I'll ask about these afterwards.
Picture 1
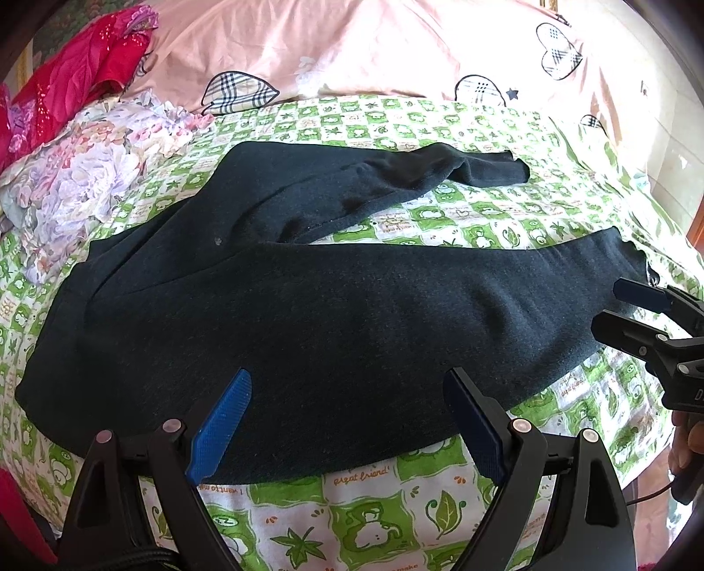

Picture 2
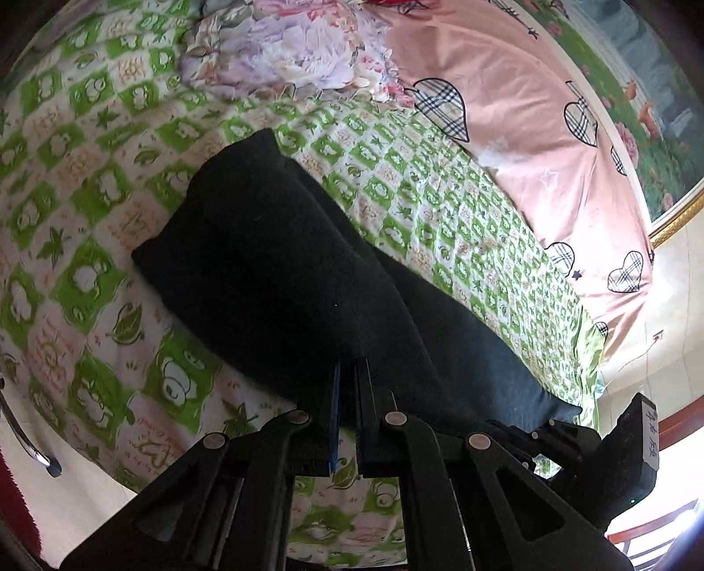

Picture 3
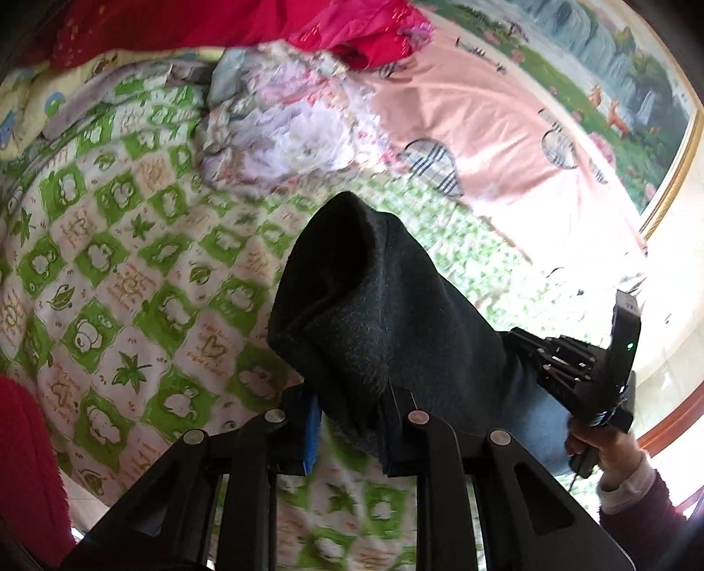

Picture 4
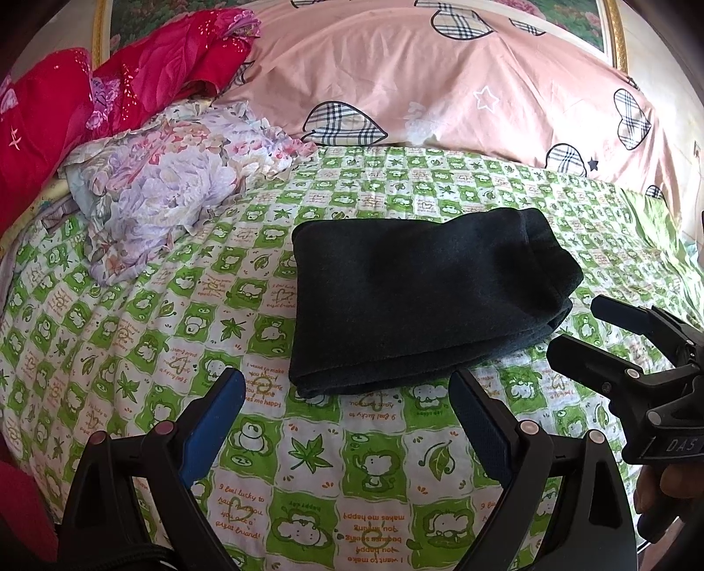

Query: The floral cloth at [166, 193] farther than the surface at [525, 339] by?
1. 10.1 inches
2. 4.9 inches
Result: 2
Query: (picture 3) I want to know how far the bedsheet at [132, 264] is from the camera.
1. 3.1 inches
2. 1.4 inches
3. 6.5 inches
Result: 3
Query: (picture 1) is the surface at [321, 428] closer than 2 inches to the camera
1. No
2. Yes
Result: 1
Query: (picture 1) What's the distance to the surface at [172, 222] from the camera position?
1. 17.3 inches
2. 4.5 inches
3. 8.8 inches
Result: 3
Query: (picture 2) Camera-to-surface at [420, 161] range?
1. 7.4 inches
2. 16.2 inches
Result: 2
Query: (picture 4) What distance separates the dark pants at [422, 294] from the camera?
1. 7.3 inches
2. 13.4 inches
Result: 1
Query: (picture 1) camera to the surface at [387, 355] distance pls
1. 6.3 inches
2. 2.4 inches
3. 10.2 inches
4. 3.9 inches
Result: 1
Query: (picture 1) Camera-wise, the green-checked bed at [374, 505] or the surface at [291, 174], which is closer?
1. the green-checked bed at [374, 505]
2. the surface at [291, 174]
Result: 1
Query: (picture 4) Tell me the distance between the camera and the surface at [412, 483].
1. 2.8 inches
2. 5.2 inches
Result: 2
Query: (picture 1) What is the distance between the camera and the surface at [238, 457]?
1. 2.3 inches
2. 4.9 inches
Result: 2
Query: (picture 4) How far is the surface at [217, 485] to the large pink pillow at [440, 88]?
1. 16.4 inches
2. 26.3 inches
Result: 2
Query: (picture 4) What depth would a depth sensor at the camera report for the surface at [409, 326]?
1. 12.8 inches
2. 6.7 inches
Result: 2
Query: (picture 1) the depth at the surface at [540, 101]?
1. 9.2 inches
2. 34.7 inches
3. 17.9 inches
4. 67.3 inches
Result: 3
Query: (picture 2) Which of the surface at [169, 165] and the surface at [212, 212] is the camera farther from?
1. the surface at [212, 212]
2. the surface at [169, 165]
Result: 2
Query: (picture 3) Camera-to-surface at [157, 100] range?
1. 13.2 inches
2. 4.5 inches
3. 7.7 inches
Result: 3
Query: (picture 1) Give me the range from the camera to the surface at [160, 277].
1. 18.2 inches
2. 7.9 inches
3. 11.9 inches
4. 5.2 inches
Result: 2
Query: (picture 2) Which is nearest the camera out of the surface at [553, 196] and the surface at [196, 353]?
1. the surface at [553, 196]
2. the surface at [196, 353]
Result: 2
